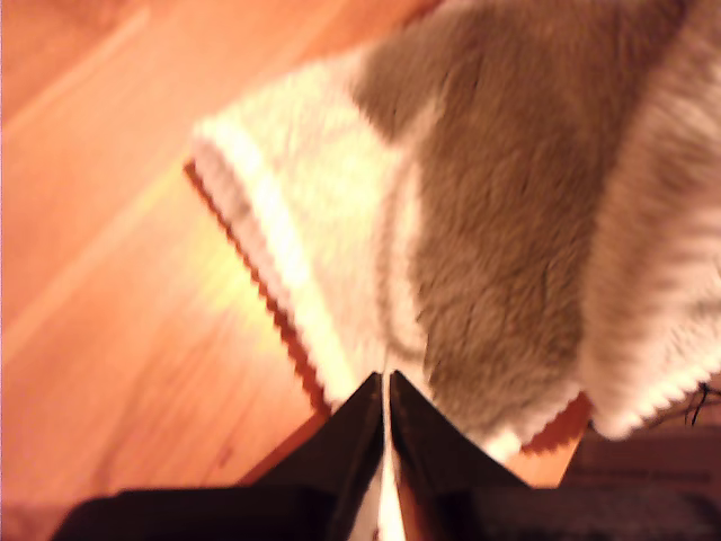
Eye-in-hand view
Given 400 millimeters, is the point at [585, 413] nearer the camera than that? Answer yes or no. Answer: yes
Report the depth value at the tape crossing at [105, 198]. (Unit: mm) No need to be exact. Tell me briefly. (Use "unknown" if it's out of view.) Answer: unknown
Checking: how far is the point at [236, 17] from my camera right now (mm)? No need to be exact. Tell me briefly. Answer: Relative to the camera, the point at [236, 17] sits at a depth of 194 millimeters.
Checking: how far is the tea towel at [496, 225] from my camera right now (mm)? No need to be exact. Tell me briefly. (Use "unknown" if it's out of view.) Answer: The camera sees the tea towel at [496, 225] at a depth of 202 millimeters.
